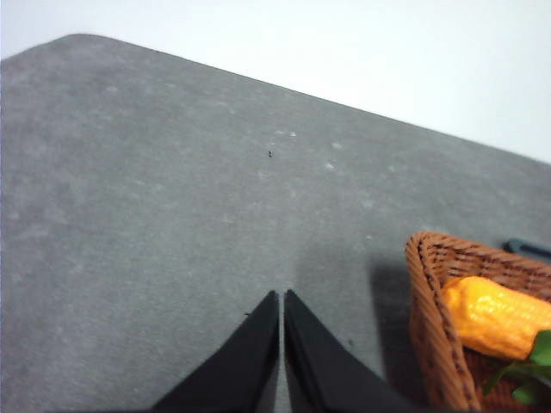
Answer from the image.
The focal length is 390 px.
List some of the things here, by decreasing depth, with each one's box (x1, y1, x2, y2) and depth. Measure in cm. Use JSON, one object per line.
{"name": "dark plastic object", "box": [505, 238, 551, 264], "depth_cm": 46.2}
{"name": "green leaf", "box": [512, 382, 541, 404], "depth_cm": 25.5}
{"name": "green leaf", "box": [511, 362, 551, 380], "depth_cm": 25.5}
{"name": "green leaf", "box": [482, 362, 517, 396], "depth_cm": 25.5}
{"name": "brown wicker basket", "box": [406, 231, 551, 412], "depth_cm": 19.2}

